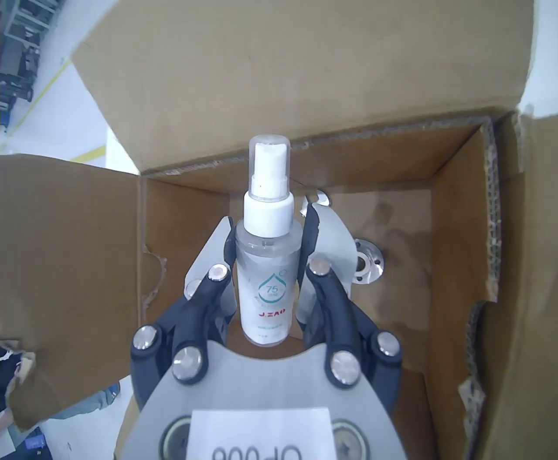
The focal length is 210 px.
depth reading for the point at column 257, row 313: 5.0 inches.
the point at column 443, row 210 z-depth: 7.3 inches.
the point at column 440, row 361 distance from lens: 7.0 inches.
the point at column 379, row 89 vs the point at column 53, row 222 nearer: The point at column 379, row 89.
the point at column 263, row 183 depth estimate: 3.6 inches.
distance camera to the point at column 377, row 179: 9.4 inches.
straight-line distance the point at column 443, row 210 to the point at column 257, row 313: 7.5 inches.
